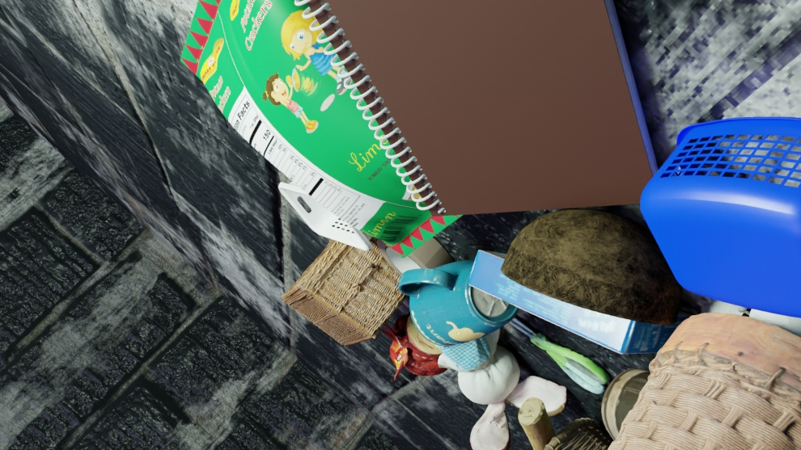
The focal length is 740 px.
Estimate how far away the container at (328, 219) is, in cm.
83.3
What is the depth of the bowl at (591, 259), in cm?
49.4
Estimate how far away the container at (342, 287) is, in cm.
95.9
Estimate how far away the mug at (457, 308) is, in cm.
73.3
